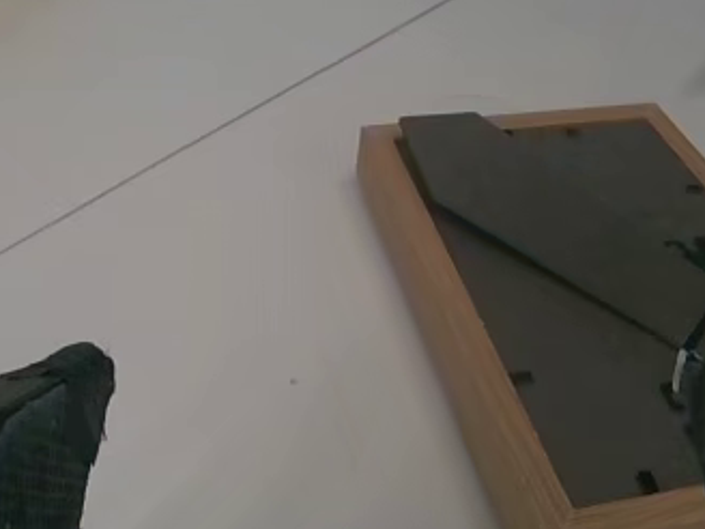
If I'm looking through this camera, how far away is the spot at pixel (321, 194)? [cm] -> I'd say 30.4 centimeters.
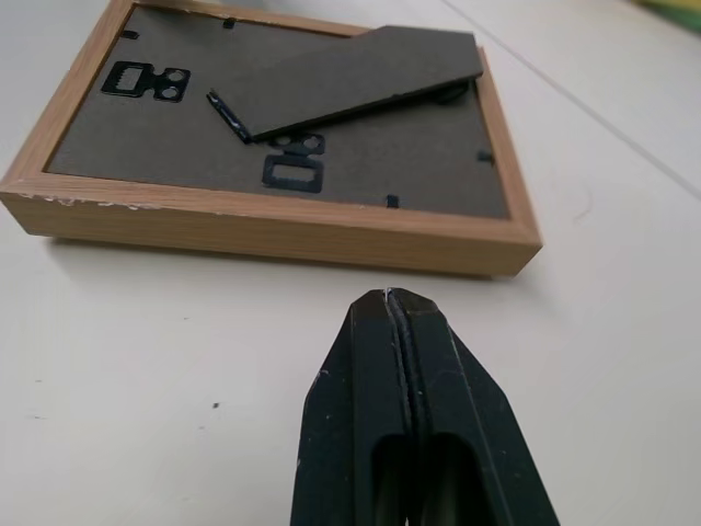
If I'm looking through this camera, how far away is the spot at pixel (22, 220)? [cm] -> I'd say 12.8 centimeters.
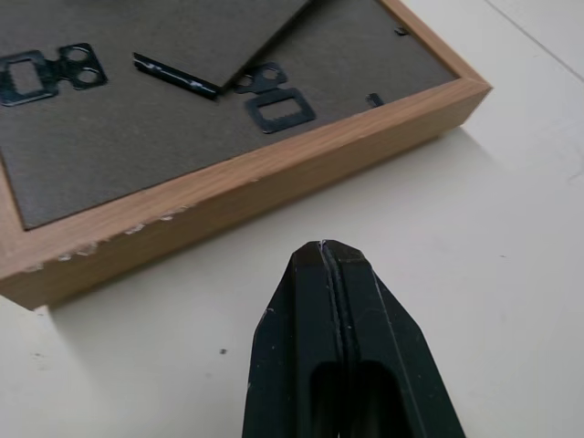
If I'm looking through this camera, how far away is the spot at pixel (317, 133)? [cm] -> I'd say 12.2 centimeters.
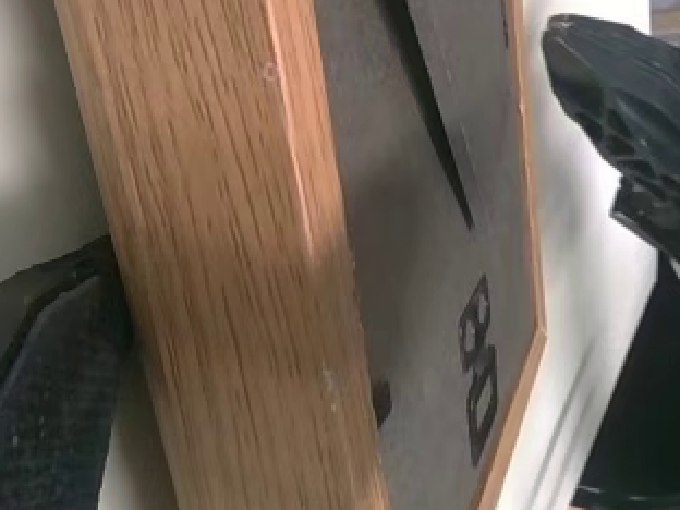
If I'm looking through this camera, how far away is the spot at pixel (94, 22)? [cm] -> I'd say 7.5 centimeters.
